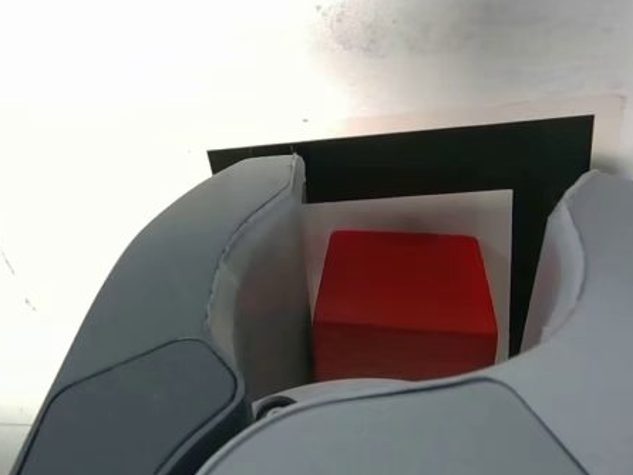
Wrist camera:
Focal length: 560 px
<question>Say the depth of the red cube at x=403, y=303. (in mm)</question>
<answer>about 128 millimeters</answer>
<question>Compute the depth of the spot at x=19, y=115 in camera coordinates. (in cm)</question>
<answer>about 15.1 centimeters</answer>
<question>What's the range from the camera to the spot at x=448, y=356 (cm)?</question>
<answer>about 12.4 centimeters</answer>
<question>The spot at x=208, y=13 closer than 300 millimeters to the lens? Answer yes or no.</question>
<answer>yes</answer>
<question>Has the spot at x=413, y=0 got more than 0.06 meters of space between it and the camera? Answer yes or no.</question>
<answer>yes</answer>
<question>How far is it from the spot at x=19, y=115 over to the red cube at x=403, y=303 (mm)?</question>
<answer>about 117 millimeters</answer>
